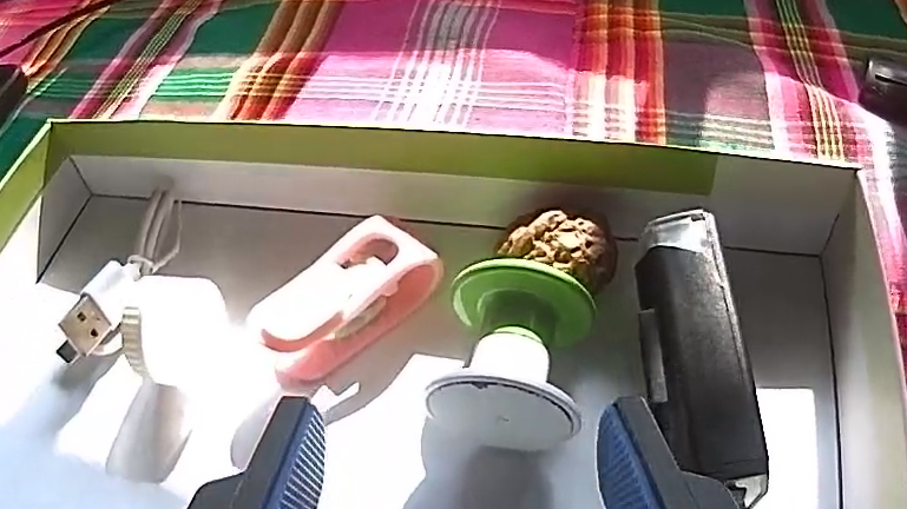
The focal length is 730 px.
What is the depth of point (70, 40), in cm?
31.6
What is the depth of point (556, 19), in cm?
27.2
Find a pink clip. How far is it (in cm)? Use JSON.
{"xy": [378, 275], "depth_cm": 17.3}
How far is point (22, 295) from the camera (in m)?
0.203
